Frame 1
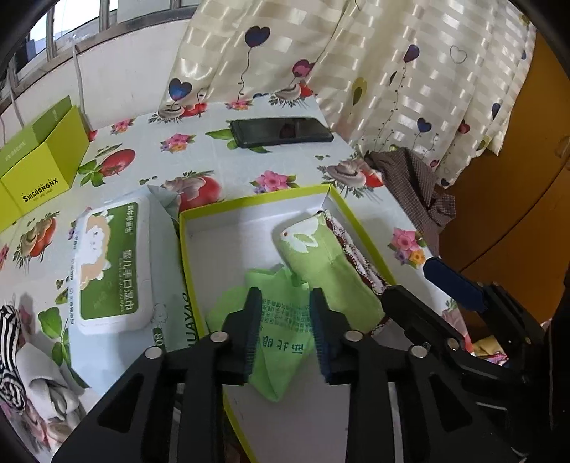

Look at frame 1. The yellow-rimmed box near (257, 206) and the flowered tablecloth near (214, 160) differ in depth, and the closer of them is the yellow-rimmed box.
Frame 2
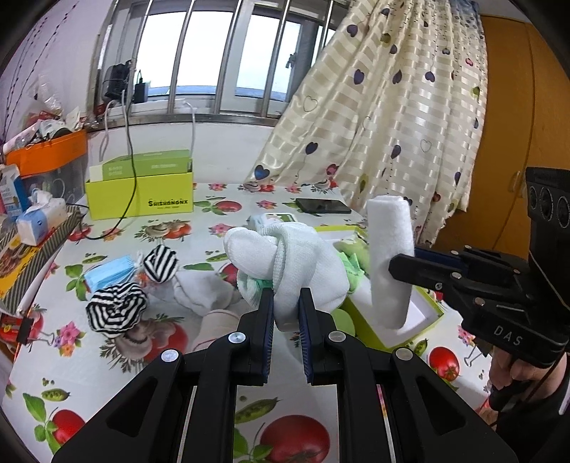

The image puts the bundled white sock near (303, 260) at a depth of 12.1 cm.
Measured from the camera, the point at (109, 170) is 32.4 cm away.
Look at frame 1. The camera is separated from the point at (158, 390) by 4.9 cm.
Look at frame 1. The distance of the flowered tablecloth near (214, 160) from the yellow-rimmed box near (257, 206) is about 11.4 cm.
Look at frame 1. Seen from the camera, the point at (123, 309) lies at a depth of 9.0 cm.
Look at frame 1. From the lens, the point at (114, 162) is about 23.4 cm away.
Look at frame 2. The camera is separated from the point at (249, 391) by 17.6 cm.
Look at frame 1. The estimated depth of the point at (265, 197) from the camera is 18.9 cm.
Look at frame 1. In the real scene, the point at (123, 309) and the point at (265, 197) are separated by 14.2 cm, point to point.
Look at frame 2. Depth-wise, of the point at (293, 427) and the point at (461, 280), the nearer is the point at (461, 280).
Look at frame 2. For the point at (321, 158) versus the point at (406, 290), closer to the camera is the point at (406, 290).
